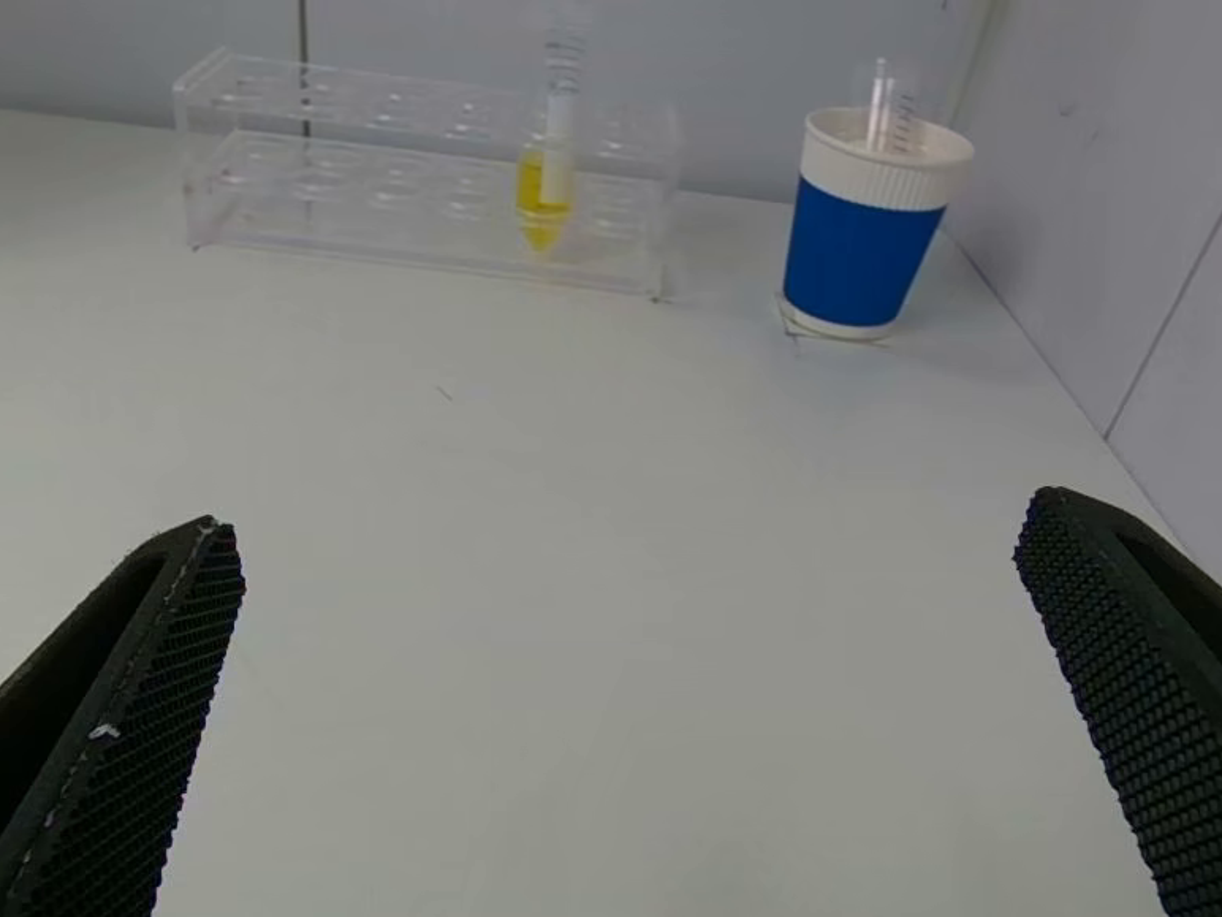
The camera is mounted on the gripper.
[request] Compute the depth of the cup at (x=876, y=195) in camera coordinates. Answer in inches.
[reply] 18.0 in
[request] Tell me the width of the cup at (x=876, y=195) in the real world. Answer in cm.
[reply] 6.3 cm
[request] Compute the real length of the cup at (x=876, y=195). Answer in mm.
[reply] 90 mm
